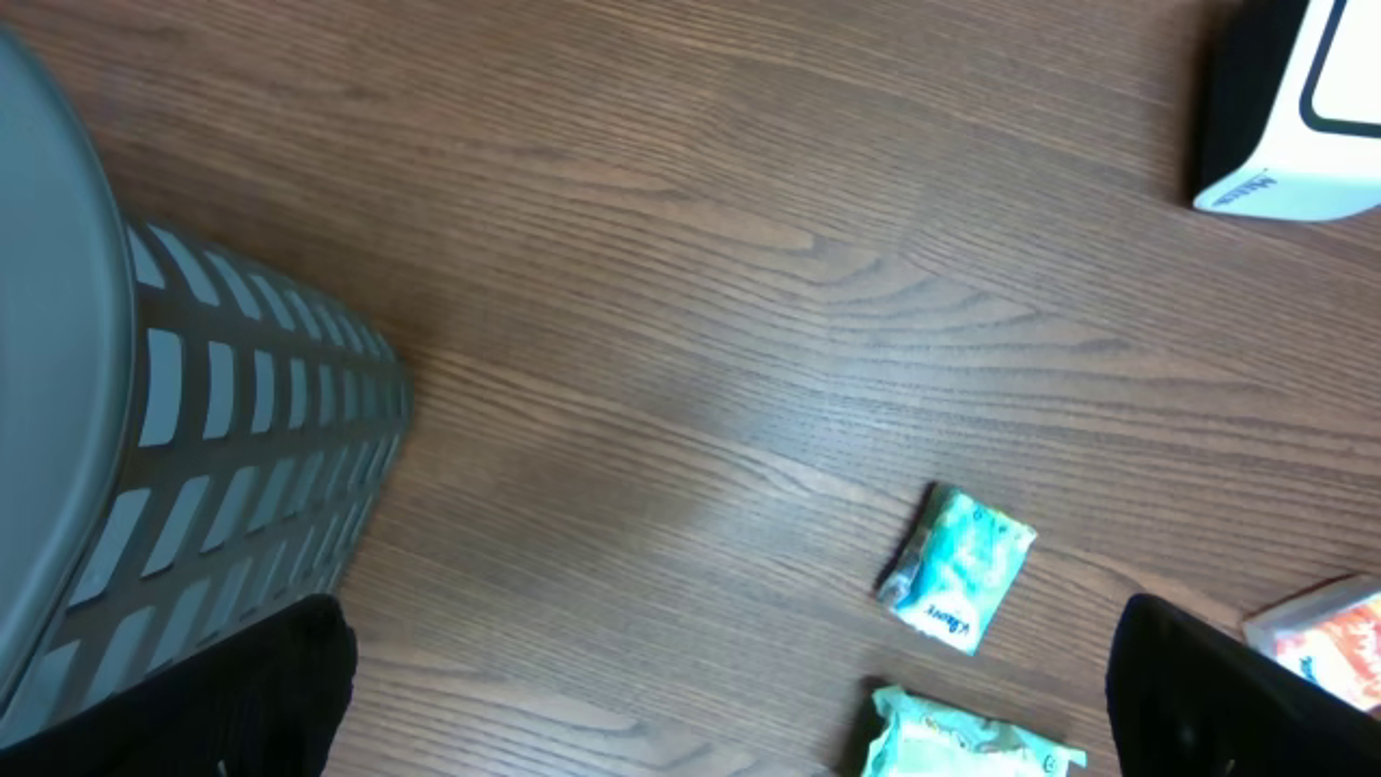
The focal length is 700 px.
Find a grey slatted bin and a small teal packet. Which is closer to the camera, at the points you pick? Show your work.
Grey slatted bin: at (208, 391), depth: about 17.4 cm
Small teal packet: at (961, 560), depth: about 35.4 cm
Depths: 17.4 < 35.4
Closer: grey slatted bin
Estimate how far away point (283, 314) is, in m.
0.23
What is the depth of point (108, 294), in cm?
12.9
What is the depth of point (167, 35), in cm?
38.4
